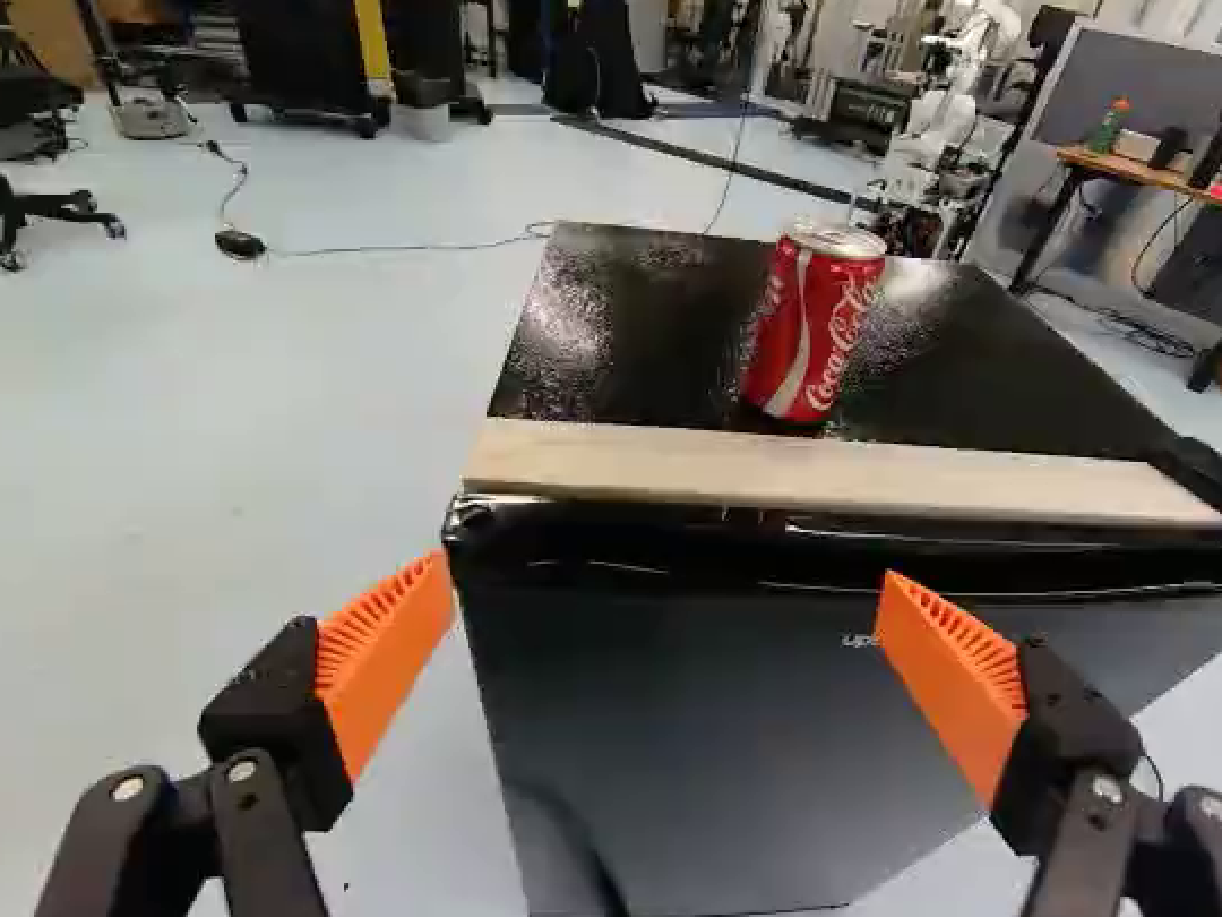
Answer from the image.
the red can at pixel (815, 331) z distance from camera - 29 centimetres
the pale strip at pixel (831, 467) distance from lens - 31 centimetres
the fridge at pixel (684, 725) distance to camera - 36 centimetres
